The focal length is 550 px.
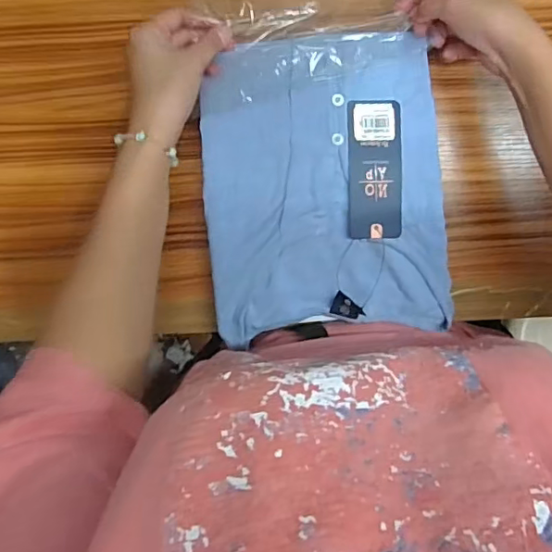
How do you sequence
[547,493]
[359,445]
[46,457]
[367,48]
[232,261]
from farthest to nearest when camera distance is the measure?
[232,261] > [367,48] > [46,457] > [359,445] > [547,493]

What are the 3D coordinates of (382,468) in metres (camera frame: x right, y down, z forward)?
(0.047, 0.081, 0.249)

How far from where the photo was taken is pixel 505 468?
0.24 metres

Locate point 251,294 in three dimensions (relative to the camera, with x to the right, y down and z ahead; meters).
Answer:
(-0.020, 0.014, 0.498)

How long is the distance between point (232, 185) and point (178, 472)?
288 mm

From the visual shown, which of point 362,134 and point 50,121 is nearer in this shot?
point 362,134

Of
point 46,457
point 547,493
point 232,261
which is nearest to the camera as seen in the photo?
point 547,493

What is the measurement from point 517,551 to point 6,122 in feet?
1.72

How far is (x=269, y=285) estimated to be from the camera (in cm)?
49.5

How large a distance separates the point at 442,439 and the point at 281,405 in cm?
7.4

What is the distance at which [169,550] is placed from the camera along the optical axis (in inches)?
8.52

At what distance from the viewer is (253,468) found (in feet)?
0.79

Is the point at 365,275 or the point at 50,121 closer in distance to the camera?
the point at 365,275

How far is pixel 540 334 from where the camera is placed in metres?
0.96

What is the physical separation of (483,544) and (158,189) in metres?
0.30

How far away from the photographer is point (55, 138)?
53.8 centimetres

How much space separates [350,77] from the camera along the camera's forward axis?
449mm

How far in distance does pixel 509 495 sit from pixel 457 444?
1.22 inches

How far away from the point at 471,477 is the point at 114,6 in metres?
0.51

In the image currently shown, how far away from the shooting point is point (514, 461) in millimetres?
238

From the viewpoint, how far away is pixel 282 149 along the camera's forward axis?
1.538 ft

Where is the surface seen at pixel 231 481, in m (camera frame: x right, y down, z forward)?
(-0.017, 0.079, 0.236)

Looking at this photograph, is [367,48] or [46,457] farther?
[367,48]
